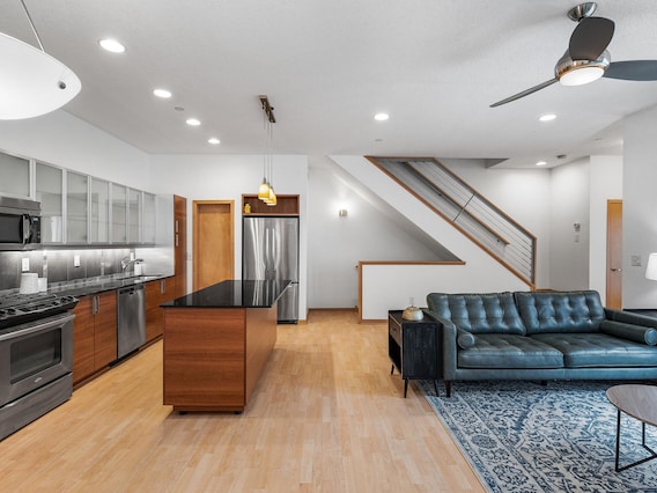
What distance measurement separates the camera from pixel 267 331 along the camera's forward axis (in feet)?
13.1

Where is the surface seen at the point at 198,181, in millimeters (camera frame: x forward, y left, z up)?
(6174, 2229, 1117)

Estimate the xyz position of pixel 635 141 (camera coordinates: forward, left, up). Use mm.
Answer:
(4299, -3576, 1221)

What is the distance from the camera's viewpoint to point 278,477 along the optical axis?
2.15 meters

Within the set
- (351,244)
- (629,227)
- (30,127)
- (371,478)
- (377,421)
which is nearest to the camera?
(371,478)

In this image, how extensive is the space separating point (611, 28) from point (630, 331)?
2.80m

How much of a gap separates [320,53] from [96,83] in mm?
2190

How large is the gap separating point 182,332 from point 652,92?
16.5 feet

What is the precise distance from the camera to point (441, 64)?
3.05m

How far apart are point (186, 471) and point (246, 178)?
4769 mm

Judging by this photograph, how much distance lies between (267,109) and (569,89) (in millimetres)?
3062

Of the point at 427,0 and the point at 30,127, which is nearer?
the point at 427,0

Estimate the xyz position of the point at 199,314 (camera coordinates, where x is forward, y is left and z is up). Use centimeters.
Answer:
(287, 103, -54)

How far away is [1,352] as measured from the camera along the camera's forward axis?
250 centimetres

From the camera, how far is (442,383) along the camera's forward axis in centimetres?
366

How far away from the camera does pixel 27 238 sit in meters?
3.15

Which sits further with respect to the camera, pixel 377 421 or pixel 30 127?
pixel 30 127

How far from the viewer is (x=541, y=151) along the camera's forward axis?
19.8 feet

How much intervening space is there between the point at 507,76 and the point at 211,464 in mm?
3864

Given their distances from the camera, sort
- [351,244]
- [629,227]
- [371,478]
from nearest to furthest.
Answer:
[371,478], [629,227], [351,244]

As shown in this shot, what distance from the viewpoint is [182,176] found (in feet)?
20.2

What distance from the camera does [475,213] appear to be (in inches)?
302

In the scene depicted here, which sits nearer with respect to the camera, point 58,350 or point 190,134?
point 58,350
